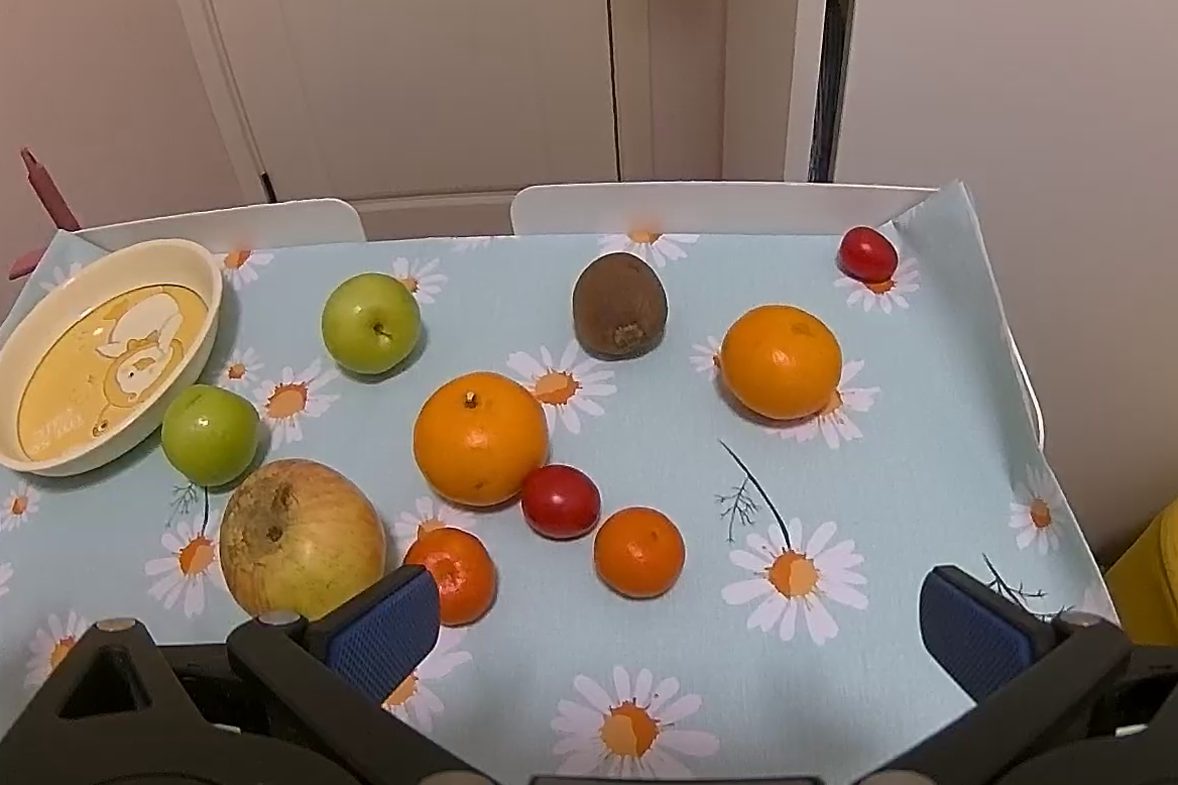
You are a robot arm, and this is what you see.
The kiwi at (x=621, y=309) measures 48 millimeters across.
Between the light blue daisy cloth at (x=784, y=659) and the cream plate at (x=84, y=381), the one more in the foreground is the light blue daisy cloth.
